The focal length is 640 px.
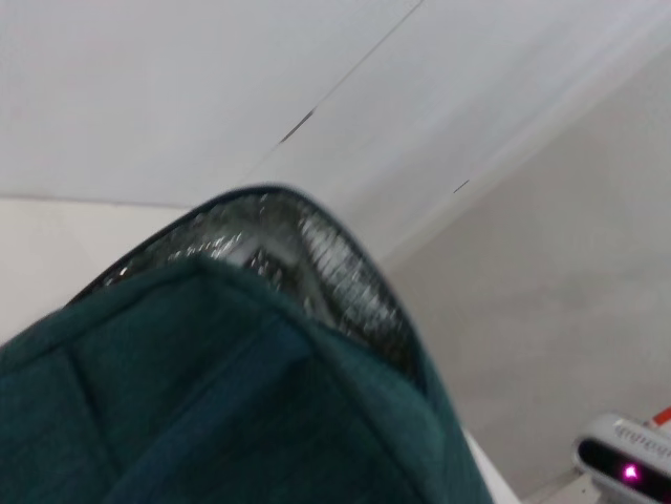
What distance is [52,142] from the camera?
1.397 ft

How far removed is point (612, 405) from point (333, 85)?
134.1cm

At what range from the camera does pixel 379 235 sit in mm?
1263

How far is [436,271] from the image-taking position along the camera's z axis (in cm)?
172.8

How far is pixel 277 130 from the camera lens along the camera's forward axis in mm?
609

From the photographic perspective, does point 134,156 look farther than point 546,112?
No

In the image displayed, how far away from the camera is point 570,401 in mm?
1641

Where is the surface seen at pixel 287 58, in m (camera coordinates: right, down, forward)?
(-0.033, -0.158, 0.515)

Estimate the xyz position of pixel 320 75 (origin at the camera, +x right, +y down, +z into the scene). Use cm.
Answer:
(-0.7, -16.1, 57.1)

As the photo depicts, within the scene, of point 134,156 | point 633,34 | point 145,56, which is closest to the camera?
point 145,56

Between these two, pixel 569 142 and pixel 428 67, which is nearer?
pixel 428 67

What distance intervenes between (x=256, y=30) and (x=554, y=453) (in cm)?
152.0

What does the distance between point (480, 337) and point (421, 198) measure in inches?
24.45

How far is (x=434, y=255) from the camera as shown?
5.663ft

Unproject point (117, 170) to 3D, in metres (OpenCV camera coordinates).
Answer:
(-0.165, -0.066, 0.503)

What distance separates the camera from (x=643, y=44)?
1288 millimetres

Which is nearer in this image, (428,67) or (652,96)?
(428,67)

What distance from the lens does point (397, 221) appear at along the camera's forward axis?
125.9 centimetres

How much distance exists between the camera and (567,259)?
161.3 cm

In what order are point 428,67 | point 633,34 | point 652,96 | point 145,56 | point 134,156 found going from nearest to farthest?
point 145,56 < point 134,156 < point 428,67 < point 633,34 < point 652,96

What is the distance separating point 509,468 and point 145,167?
4.882 ft

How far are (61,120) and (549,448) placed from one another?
1575mm

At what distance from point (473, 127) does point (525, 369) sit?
0.873 m
